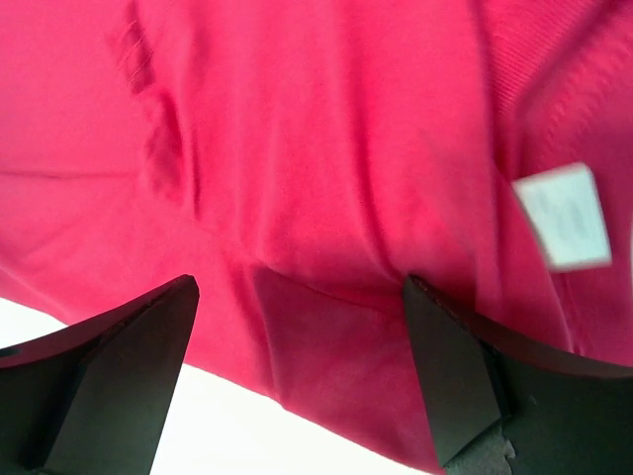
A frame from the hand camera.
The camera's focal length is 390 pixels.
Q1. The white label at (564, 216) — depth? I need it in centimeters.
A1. It's roughly 11 cm from the lens.

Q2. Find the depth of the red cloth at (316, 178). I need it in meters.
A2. About 0.15 m.

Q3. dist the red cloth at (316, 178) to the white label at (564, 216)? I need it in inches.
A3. Just about 3 in.

